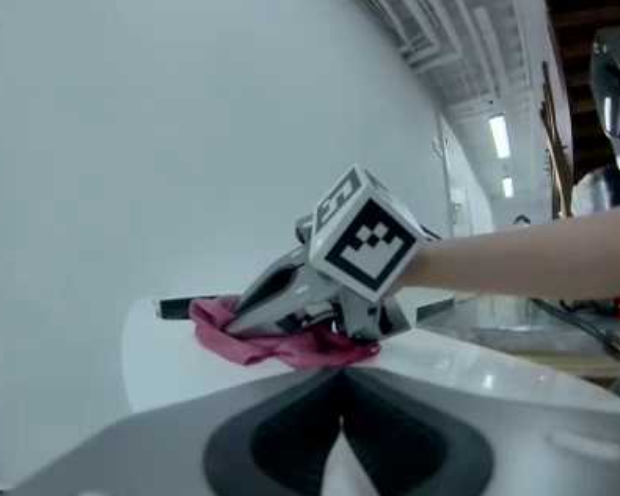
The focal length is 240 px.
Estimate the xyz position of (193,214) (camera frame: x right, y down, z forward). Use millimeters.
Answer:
(-293, -84, 569)

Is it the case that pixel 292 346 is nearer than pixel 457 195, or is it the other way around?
pixel 292 346

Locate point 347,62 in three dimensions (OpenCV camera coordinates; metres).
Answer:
(0.193, -1.066, 1.136)

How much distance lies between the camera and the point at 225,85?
2.095ft

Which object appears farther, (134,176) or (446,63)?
(446,63)

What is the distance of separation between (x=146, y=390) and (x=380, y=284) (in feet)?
0.601

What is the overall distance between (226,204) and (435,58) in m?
2.600

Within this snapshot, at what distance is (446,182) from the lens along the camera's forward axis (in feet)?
7.119

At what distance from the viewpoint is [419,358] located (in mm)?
247

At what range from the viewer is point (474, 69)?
75.11 inches

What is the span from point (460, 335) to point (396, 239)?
1271 millimetres

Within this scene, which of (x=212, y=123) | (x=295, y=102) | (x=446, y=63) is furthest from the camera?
(x=446, y=63)

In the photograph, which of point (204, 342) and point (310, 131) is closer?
point (204, 342)

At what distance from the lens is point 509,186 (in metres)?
3.826

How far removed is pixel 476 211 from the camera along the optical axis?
10.477 ft

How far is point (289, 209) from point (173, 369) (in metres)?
0.658

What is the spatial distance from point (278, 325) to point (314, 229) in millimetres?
88

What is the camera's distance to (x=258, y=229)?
27.52 inches

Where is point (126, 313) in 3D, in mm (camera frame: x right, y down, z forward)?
(-397, 138, 439)

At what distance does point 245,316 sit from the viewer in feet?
0.685

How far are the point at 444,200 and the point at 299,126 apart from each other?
5.987ft

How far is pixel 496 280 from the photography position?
14.7 cm

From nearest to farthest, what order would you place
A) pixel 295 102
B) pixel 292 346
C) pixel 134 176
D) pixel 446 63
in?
1. pixel 292 346
2. pixel 134 176
3. pixel 295 102
4. pixel 446 63
